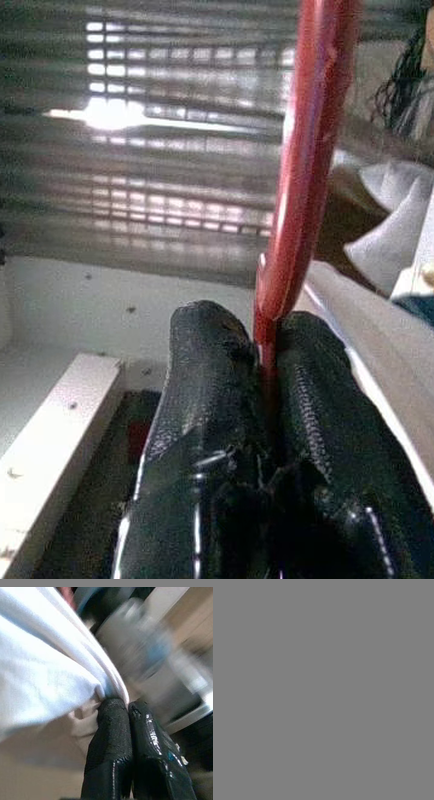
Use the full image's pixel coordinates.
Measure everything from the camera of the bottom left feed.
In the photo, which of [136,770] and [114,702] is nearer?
[136,770]

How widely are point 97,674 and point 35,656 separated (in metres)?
0.028

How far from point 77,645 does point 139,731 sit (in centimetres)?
4.5

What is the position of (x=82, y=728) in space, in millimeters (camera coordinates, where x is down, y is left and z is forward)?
(17, 12, 87)

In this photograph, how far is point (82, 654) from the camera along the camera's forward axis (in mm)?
80

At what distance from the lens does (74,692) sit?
0.271 ft

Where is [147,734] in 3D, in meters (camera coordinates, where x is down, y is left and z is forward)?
(0.014, -0.015, 0.064)

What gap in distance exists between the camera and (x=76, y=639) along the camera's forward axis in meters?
0.079

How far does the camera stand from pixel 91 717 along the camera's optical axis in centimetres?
8.6

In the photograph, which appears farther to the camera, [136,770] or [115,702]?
[115,702]

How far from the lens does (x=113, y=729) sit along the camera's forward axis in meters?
0.066

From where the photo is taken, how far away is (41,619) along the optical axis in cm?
7.1

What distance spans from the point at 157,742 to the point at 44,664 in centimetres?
5.3

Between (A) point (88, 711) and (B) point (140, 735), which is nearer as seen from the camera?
(B) point (140, 735)

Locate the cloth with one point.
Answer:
(34, 671)

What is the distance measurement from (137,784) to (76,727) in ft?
0.127

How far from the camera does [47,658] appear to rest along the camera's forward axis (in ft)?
0.245

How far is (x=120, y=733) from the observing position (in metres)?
0.065
